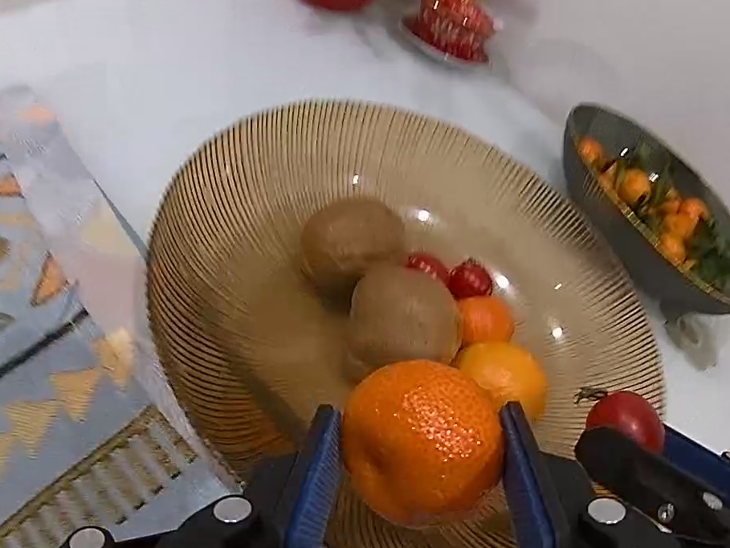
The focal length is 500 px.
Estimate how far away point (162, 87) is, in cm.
33.4
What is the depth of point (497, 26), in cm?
54.1
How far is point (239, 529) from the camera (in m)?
0.072
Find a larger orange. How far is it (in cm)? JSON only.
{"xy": [422, 442], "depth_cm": 10.0}
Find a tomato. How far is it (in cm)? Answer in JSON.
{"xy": [623, 410], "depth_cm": 15.0}
